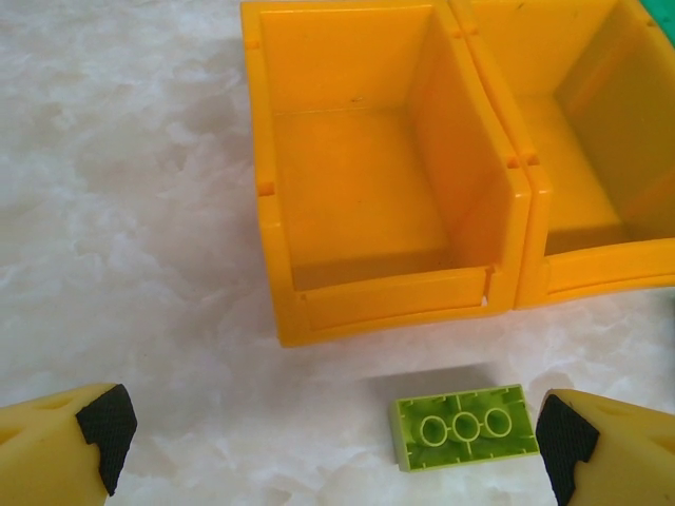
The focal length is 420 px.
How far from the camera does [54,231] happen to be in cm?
24.7

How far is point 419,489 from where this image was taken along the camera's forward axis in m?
0.201

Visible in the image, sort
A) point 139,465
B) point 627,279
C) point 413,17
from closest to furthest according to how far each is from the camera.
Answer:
point 139,465, point 627,279, point 413,17

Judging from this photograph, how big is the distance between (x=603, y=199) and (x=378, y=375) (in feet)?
0.649

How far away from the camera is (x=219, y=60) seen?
12.41 inches

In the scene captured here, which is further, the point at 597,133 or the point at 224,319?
the point at 597,133

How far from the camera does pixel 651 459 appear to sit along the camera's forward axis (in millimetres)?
63

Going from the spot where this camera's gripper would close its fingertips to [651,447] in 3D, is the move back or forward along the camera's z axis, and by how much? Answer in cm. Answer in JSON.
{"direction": "back", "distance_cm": 2.8}

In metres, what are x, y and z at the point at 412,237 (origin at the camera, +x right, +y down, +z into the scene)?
(0.051, -0.012, 0.256)

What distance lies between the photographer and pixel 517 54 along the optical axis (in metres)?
0.280

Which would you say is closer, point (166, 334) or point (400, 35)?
point (166, 334)

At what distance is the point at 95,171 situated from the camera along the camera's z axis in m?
0.267

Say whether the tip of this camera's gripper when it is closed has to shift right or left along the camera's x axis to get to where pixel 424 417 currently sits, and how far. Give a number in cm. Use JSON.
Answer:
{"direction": "right", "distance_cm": 4.4}

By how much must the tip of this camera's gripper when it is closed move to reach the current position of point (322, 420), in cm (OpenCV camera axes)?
(-0.5, 4.9, 11.8)

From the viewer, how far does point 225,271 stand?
0.243 m

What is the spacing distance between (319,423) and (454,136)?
0.561ft

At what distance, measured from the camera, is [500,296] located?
0.682 ft

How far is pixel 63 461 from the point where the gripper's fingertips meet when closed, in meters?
0.052

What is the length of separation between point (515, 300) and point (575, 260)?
1.40 inches

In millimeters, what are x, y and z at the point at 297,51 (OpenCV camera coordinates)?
(-20, -124, 249)

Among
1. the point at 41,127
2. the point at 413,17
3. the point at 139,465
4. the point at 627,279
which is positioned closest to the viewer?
the point at 139,465

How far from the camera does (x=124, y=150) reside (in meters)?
0.275

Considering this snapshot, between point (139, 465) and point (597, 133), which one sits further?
point (597, 133)

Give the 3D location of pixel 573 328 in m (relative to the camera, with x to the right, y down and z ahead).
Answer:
(0.142, 0.042, 0.241)

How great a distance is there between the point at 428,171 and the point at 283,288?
0.461 ft

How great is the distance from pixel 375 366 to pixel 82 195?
0.208m

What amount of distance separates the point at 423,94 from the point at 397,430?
201 mm
